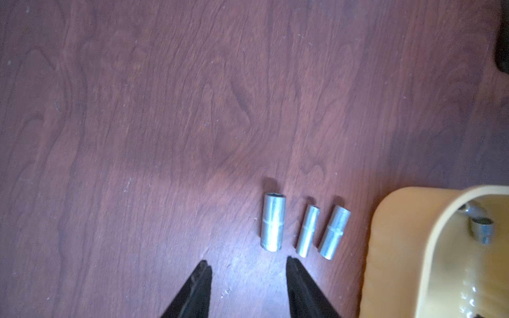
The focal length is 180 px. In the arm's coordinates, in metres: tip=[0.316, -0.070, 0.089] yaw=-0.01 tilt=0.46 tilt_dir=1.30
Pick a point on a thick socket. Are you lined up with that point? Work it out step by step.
Thick socket: pixel (274, 201)
Where the gripper would land: (242, 214)
Offset right in the image: about 0.028 m
Offset up in the image: about 0.015 m
Image right, in the arm's axes = (cos(yaw), sin(yaw)) = (cos(-0.01), sin(-0.01)) = (1.000, -0.010)
Image up, in the arm's axes = (-sin(yaw), cos(yaw)) = (0.010, 1.000)
Move = offset right * image right + offset up * image up = 0.028 * (1.000, -0.010) + 0.015 * (0.010, 1.000) = (0.028, 0.015) m
Goal = tip + move = (0.316, -0.070) + (0.028, 0.015) = (0.344, -0.055) m
Length of the move = sqrt(0.028^2 + 0.015^2) = 0.032 m
Lined up (within 0.02 m)? 0.032 >= 0.02, so no
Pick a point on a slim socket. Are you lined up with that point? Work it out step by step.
Slim socket: pixel (311, 211)
Where the gripper would land: (242, 214)
Offset right in the image: about 0.066 m
Offset up in the image: about 0.003 m
Image right, in the arm's axes = (cos(yaw), sin(yaw)) = (cos(-0.01), sin(-0.01)) = (1.000, -0.010)
Image up, in the arm's axes = (-sin(yaw), cos(yaw)) = (0.010, 1.000)
Move = offset right * image right + offset up * image up = 0.066 * (1.000, -0.010) + 0.003 * (0.010, 1.000) = (0.066, 0.002) m
Goal = tip + move = (0.316, -0.070) + (0.066, 0.002) = (0.382, -0.068) m
Length of the move = sqrt(0.066^2 + 0.002^2) = 0.066 m
Lined up (within 0.02 m)? 0.066 >= 0.02, so no
